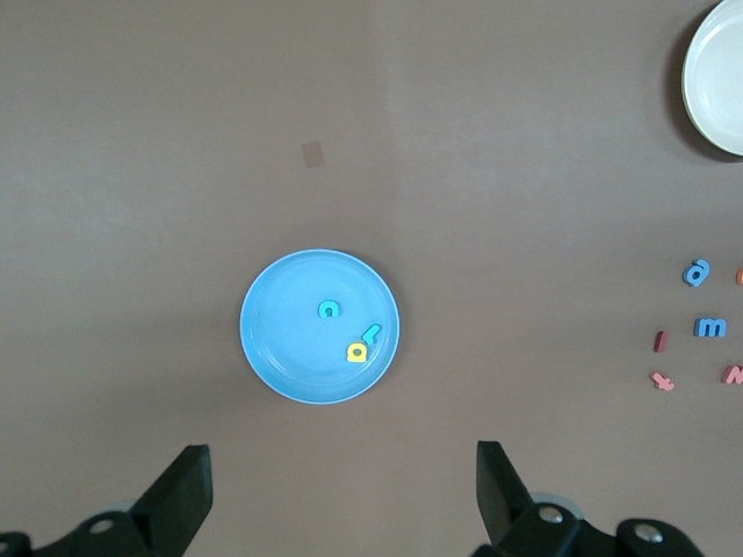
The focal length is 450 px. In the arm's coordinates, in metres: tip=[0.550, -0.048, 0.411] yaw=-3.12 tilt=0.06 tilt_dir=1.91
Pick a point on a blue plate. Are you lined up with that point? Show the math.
Blue plate: pixel (290, 348)
Going straight down, the gripper lands at: (360, 285)
Offset right in the picture ≈ -0.093 m
Offset up in the picture ≈ -0.079 m
Picture right, in the arm's axes = (cos(yaw), sin(yaw)) = (cos(-3.12), sin(-3.12)) = (-1.000, -0.022)
Picture up, in the arm's axes = (-sin(yaw), cos(yaw)) = (0.022, -1.000)
Move = offset right × picture right + offset up × picture up = -0.093 × (-1.000, -0.022) + (-0.079) × (0.022, -1.000) = (0.091, 0.081) m
New position = tip + move = (0.550, -0.048) + (0.091, 0.081) = (0.641, 0.033) m
Length of the move = √(0.091² + 0.081²) = 0.122 m
Lined up (within 0.02 m)? 0.122 ≥ 0.02, so no
